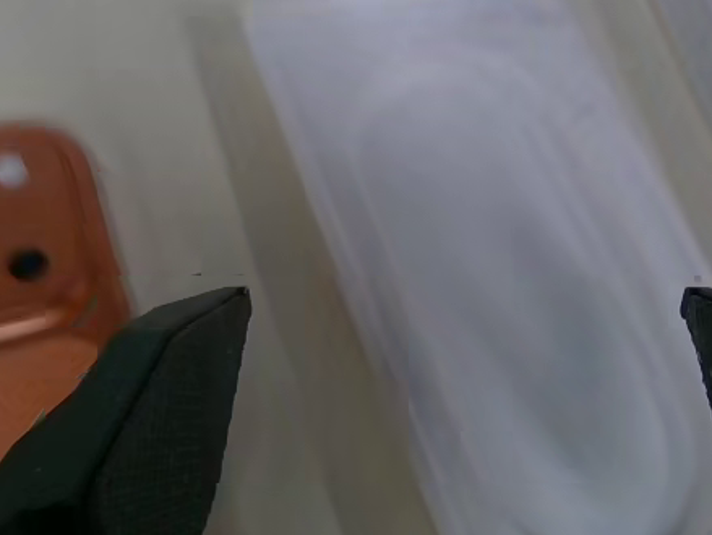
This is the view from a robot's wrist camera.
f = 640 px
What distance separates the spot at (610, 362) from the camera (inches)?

6.3 in

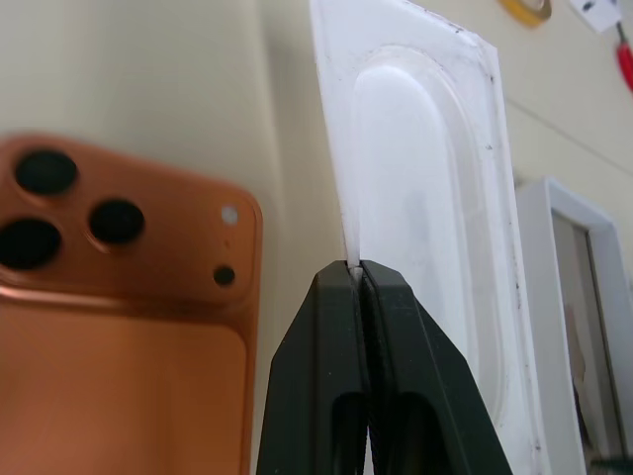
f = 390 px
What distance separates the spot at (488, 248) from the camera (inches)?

5.8 in

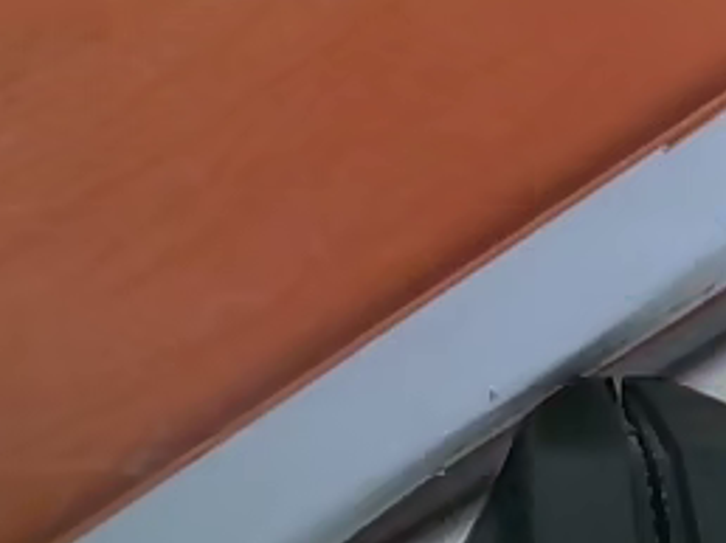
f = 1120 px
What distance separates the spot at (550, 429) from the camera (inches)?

3.1 in

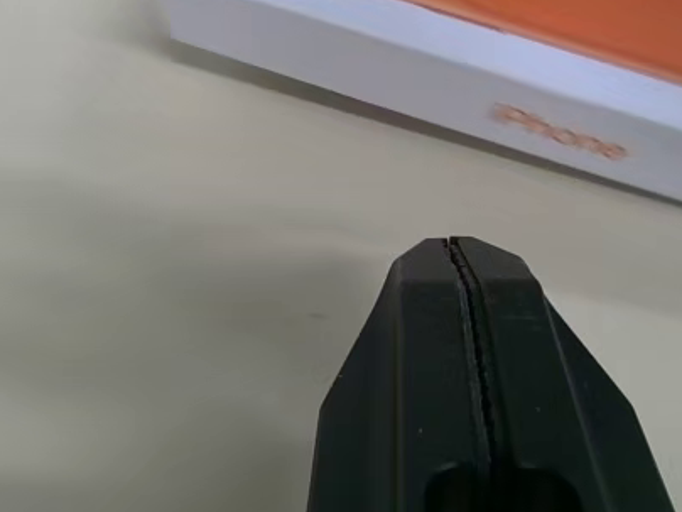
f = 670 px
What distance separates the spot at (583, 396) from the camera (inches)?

2.5 in

